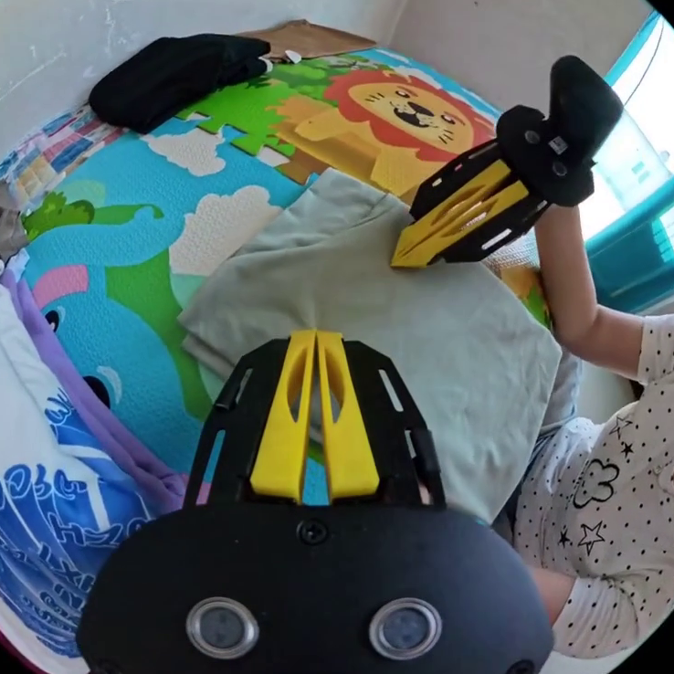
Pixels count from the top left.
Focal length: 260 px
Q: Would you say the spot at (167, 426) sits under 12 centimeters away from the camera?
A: no
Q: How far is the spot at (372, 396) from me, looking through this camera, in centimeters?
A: approximately 8.8 centimeters
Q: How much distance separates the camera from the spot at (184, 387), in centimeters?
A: approximately 21.4 centimeters
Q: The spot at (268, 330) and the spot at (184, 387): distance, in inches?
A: approximately 3.9 inches
